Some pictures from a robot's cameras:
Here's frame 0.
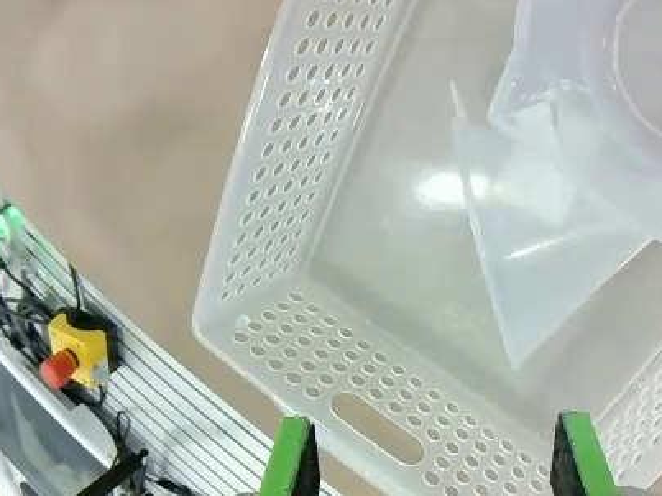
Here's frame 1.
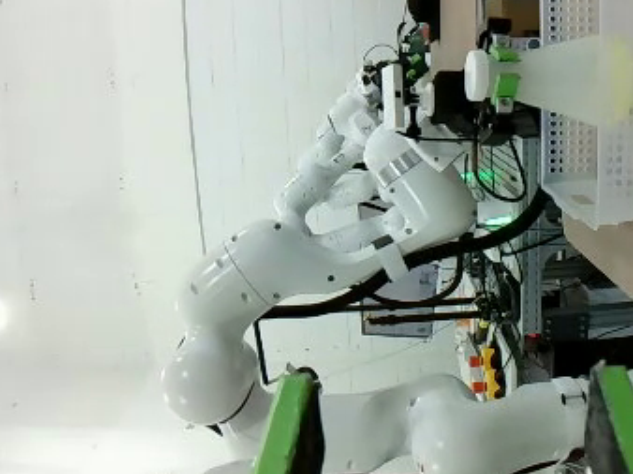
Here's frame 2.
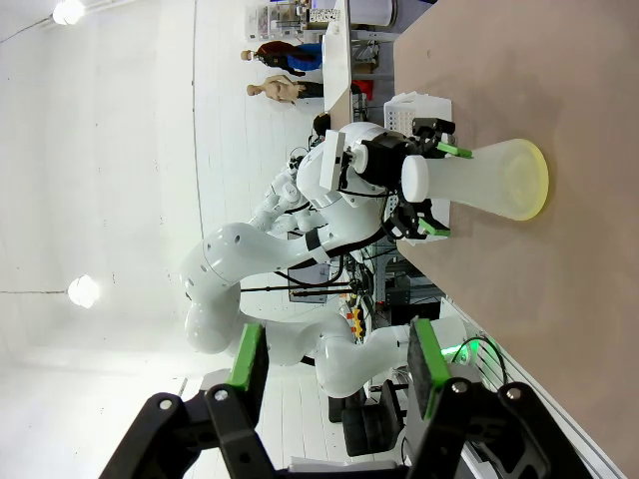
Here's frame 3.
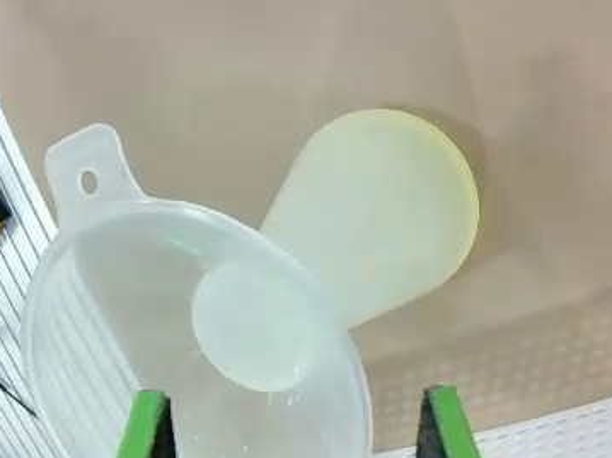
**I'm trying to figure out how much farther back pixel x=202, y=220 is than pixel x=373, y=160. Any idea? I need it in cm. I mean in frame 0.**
Behind pixel x=373, y=160, at a greater camera distance, sits pixel x=202, y=220, by 8.3cm.

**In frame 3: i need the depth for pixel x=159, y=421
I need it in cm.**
The camera sees pixel x=159, y=421 at a depth of 13.0cm.

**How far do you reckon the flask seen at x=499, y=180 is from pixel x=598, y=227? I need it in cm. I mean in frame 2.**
The 3D distance between the flask seen at x=499, y=180 and pixel x=598, y=227 comes to 12.3cm.

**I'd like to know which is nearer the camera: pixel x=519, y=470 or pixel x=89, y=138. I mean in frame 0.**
Looking at pixel x=519, y=470 and pixel x=89, y=138, what sits nearer the lens is pixel x=519, y=470.

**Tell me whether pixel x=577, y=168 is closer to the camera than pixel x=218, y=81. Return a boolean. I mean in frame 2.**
true

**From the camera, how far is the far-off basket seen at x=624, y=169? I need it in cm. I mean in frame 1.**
The distance from the camera to the far-off basket seen at x=624, y=169 is 60.7cm.

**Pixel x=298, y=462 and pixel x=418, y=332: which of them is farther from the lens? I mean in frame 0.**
For pixel x=298, y=462 versus pixel x=418, y=332, the deeper object is pixel x=418, y=332.

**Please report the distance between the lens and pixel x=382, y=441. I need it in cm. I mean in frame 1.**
Seen from the camera, pixel x=382, y=441 lies at a depth of 85.2cm.

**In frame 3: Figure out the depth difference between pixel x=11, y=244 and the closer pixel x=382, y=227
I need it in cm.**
From the camera, pixel x=11, y=244 is more distant than pixel x=382, y=227 by 32.5cm.

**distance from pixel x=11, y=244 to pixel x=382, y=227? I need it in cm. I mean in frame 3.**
As the crow flies, pixel x=11, y=244 to pixel x=382, y=227 is 50.5cm.

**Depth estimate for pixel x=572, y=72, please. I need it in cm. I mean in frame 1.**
The z-distance from the camera to pixel x=572, y=72 is 61.5cm.

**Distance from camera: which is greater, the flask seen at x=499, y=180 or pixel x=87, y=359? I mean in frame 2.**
Between the flask seen at x=499, y=180 and pixel x=87, y=359, the more distant from the lens is pixel x=87, y=359.

